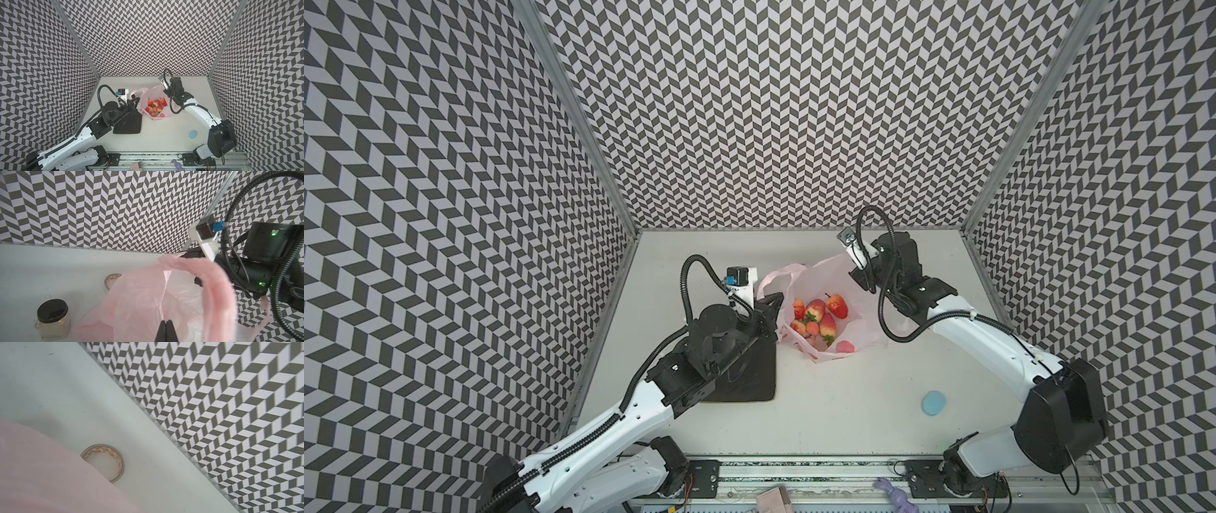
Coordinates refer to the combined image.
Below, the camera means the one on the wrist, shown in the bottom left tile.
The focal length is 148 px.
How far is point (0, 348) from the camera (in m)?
0.350
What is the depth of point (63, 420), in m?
0.341
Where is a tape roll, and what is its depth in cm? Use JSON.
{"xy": [103, 461], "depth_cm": 33.4}
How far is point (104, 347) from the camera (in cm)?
42.5
